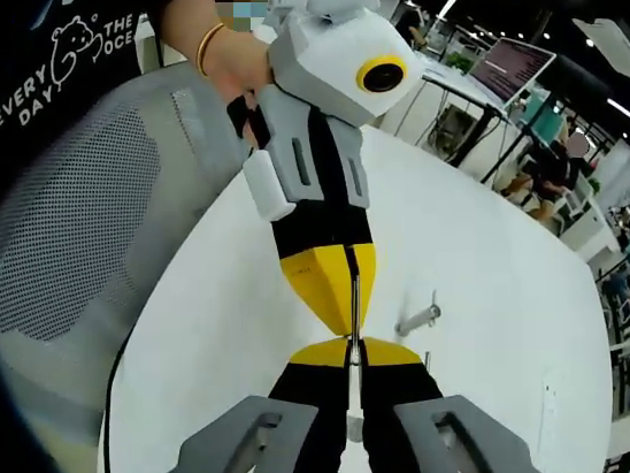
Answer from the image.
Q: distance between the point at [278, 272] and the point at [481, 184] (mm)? 529 mm.
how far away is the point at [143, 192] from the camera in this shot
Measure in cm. 23.5 cm.
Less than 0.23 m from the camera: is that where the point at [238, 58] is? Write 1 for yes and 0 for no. 1
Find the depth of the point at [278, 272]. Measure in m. 0.254 m.
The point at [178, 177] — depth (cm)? 28.3 cm.
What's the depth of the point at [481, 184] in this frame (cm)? 48.9 cm.
